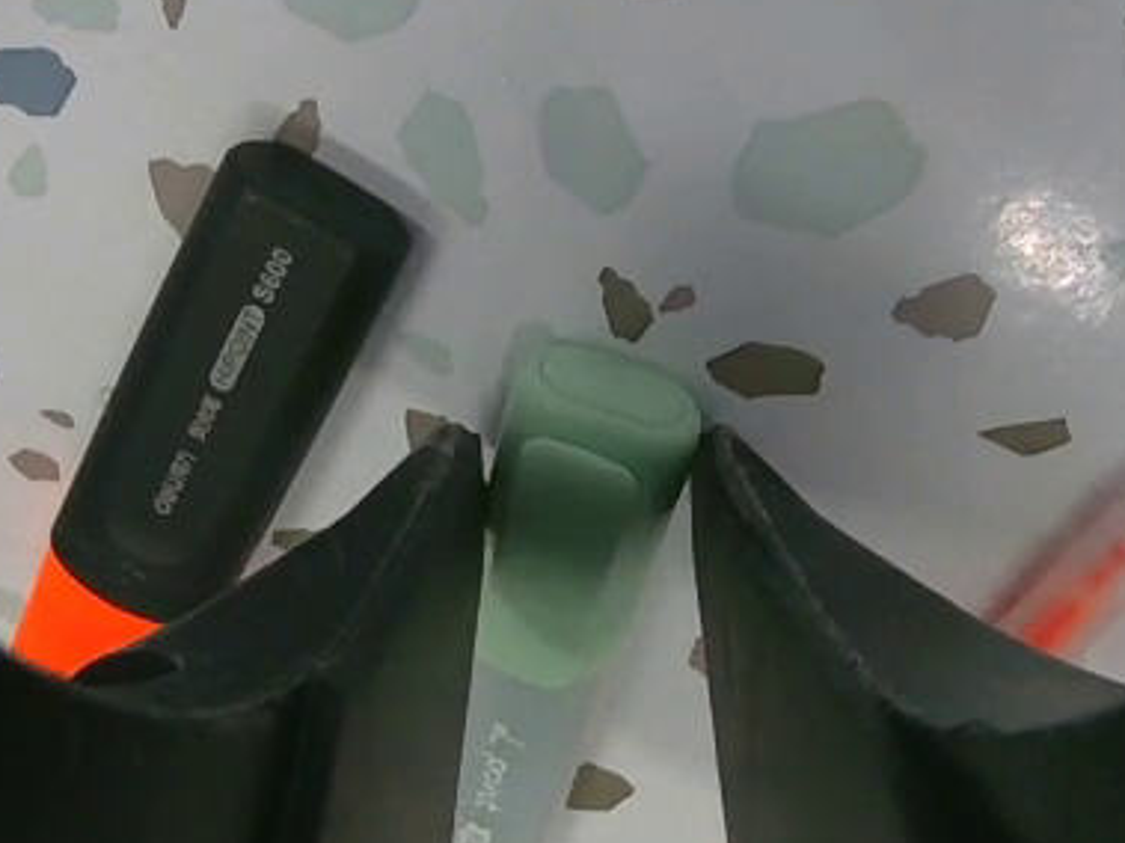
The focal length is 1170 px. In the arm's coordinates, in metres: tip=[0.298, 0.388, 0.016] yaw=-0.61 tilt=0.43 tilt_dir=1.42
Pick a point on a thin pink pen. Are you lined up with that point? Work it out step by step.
Thin pink pen: pixel (1099, 553)
Going straight down, the gripper lands at: (585, 448)
Gap right in the picture ≈ 0.065 m
Gap up in the picture ≈ -0.011 m
Picture right, in the arm's axes = (cos(yaw), sin(yaw)) = (cos(-0.61), sin(-0.61)) = (0.820, -0.573)
Picture up, in the arm's axes = (-sin(yaw), cos(yaw)) = (0.573, 0.820)
Move = gap right × picture right + gap up × picture up = 0.065 × (0.820, -0.573) + (-0.011) × (0.573, 0.820) = (0.047, -0.046) m
Goal = tip + move = (0.298, 0.388) + (0.047, -0.046) = (0.345, 0.342) m
Length of the move = √(0.047² + (-0.046)²) = 0.066 m
Lined up (within 0.02 m)? 0.066 ≥ 0.02, so no
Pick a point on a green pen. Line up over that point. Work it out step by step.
Green pen: pixel (574, 604)
Going straight down, the gripper lands at: (585, 448)
Gap right in the picture ≈ 0.000 m
Gap up in the picture ≈ -0.016 m
Picture right, in the arm's axes = (cos(yaw), sin(yaw)) = (cos(-0.61), sin(-0.61)) = (0.820, -0.573)
Picture up, in the arm's axes = (-sin(yaw), cos(yaw)) = (0.573, 0.820)
Move = gap right × picture right + gap up × picture up = 0.000 × (0.820, -0.573) + (-0.016) × (0.573, 0.820) = (-0.009, -0.013) m
Goal = tip + move = (0.298, 0.388) + (-0.009, -0.013) = (0.289, 0.375) m
Length of the move = √((-0.009)² + (-0.013)²) = 0.016 m
Lined up already (within 0.02 m)? 0.016 < 0.02, so yes
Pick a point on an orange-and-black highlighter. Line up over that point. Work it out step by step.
Orange-and-black highlighter: pixel (221, 366)
Going straight down, the gripper lands at: (585, 448)
Gap right in the picture ≈ -0.044 m
Gap up in the picture ≈ 0.012 m
Picture right, in the arm's axes = (cos(yaw), sin(yaw)) = (cos(-0.61), sin(-0.61)) = (0.820, -0.573)
Picture up, in the arm's axes = (-sin(yaw), cos(yaw)) = (0.573, 0.820)
Move = gap right × picture right + gap up × picture up = -0.044 × (0.820, -0.573) + 0.012 × (0.573, 0.820) = (-0.029, 0.035) m
Goal = tip + move = (0.298, 0.388) + (-0.029, 0.035) = (0.269, 0.423) m
Length of the move = √((-0.029)² + 0.035²) = 0.045 m
Lined up already (within 0.02 m)? 0.045 ≥ 0.02, so no
